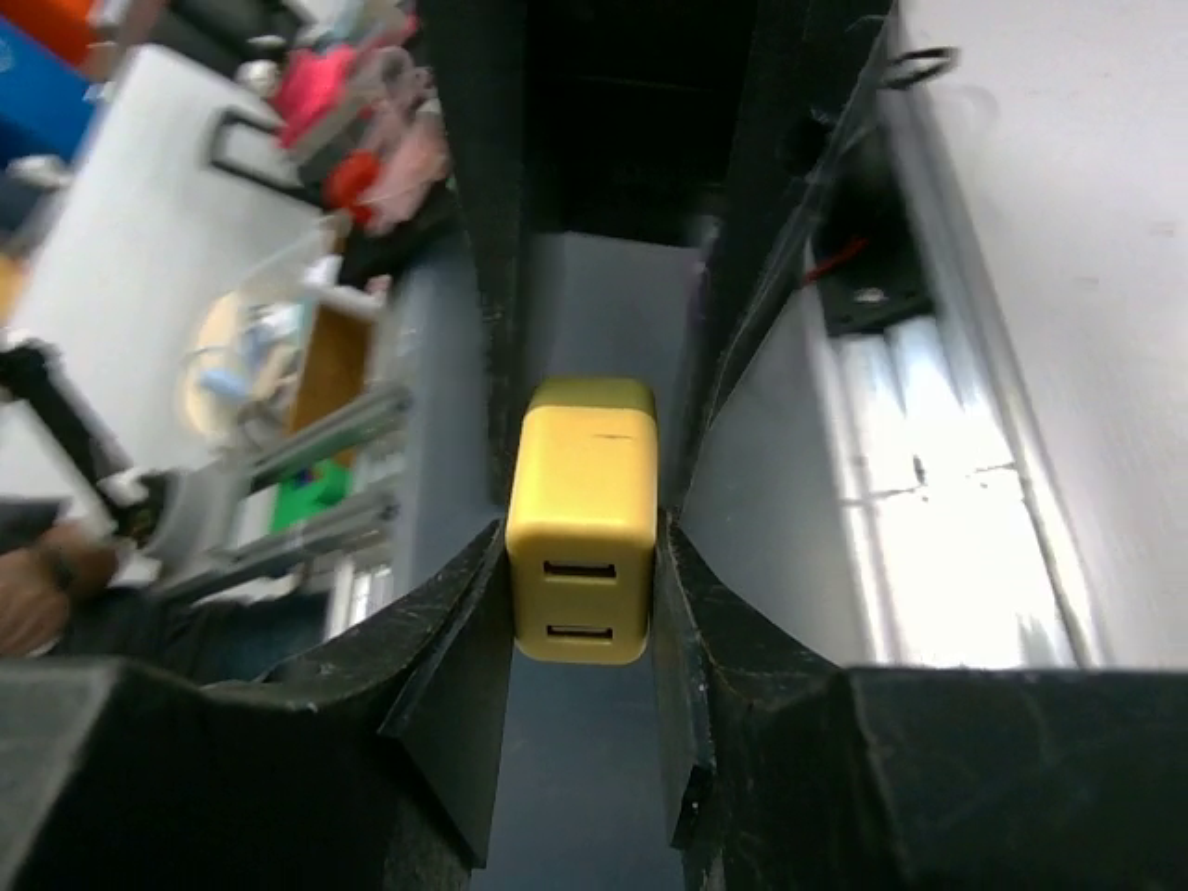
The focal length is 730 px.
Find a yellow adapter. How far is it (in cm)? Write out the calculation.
Position in the image: (587, 464)
Opposite edges: (508, 518), (656, 522)
Size in the image = √((656 − 508)² + (522 − 518)²) = 148 px
Actual size ≈ 2.5 cm
Distance from the camera = focal length × actual size / size in the image = 730 × 2.5 / 148 = 12.3 cm
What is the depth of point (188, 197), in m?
2.209
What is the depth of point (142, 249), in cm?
208.4
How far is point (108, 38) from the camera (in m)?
0.676
